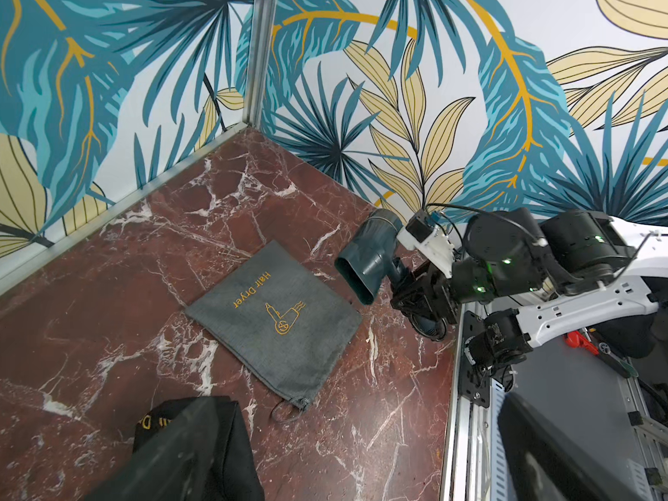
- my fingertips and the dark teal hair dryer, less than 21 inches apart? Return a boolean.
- true
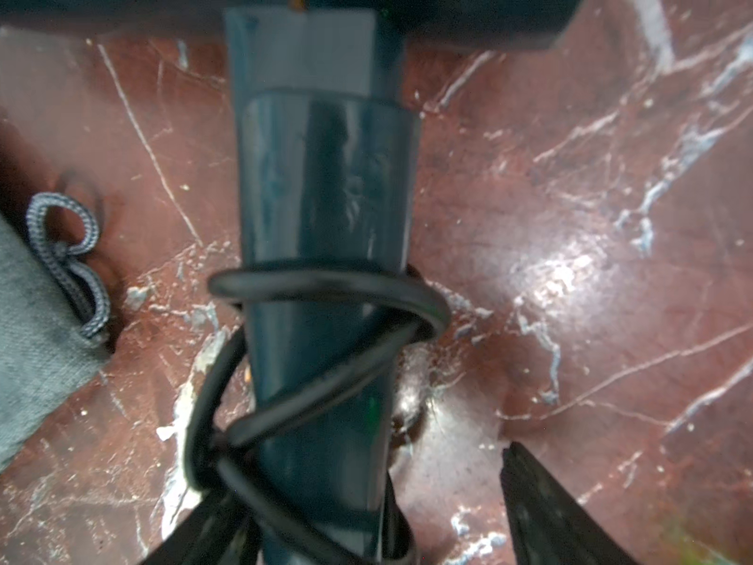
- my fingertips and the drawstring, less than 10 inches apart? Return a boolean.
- true
